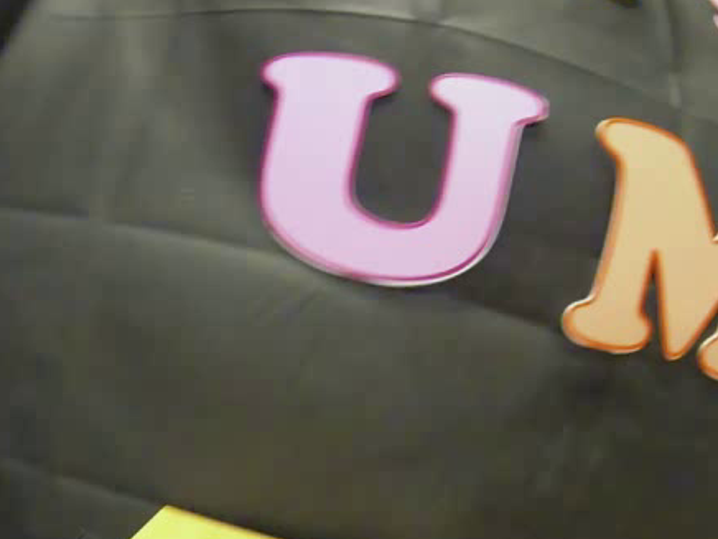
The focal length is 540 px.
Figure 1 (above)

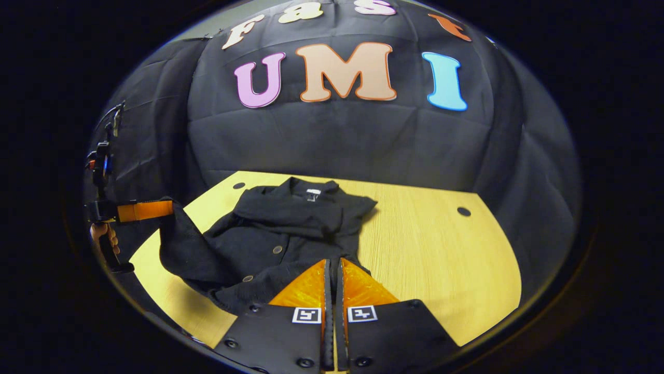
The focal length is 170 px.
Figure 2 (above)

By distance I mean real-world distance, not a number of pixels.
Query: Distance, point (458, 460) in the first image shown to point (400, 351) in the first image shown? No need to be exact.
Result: Straight-line distance, point (458, 460) in the first image shown to point (400, 351) in the first image shown: 15 centimeters.
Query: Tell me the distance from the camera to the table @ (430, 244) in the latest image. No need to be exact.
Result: The table @ (430, 244) in the latest image lies at roughly 34 centimeters from the camera.
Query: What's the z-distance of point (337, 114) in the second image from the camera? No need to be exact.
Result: Point (337, 114) in the second image lies at roughly 57 centimeters from the camera.
